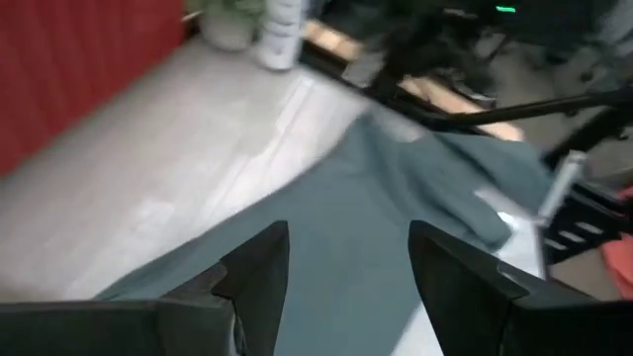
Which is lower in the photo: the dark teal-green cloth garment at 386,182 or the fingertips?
the fingertips
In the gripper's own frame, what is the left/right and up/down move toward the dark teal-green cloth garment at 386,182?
right by 9.9 cm; down by 12.6 cm
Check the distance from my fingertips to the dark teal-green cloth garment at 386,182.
approx. 43.0 cm
